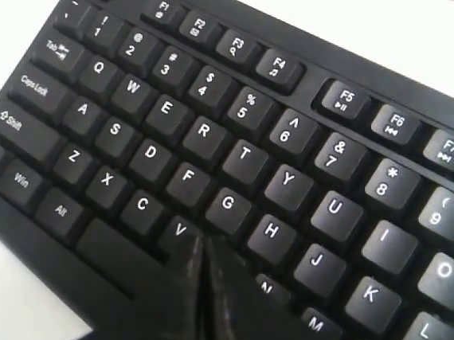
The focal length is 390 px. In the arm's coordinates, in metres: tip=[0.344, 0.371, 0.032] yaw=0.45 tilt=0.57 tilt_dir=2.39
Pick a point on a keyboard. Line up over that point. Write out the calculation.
Keyboard: pixel (150, 123)
Going straight down, the gripper lands at: (217, 278)
Error right in the image ≈ -0.029 m
Error up in the image ≈ 0.062 m
Image right, in the arm's axes = (cos(yaw), sin(yaw)) = (cos(0.45), sin(0.45)) = (0.900, 0.435)
Image up, in the arm's axes = (-sin(yaw), cos(yaw)) = (-0.435, 0.900)
Move = error right * image right + error up * image up = -0.029 * (0.900, 0.435) + 0.062 * (-0.435, 0.900) = (-0.053, 0.043) m
Target = tip + move = (0.344, 0.371) + (-0.053, 0.043) = (0.291, 0.414) m
Distance to move = sqrt((-0.053)^2 + 0.043^2) = 0.068 m
Lined up to begin with (within 0.02 m)? 0.068 >= 0.02, so no
